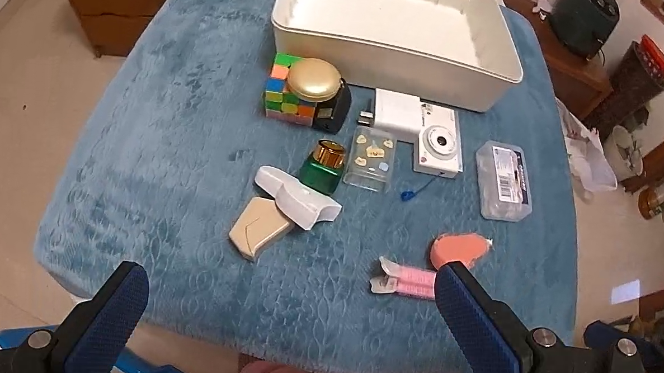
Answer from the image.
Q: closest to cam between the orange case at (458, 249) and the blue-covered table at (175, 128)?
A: The orange case
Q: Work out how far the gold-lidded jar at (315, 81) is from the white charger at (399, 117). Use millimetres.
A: 107mm
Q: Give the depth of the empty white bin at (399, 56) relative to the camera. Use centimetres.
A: 34.9cm
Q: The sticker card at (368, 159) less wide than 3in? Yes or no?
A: Yes
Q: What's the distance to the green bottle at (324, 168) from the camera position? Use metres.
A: 0.331m
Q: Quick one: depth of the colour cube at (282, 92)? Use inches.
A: 13.7in
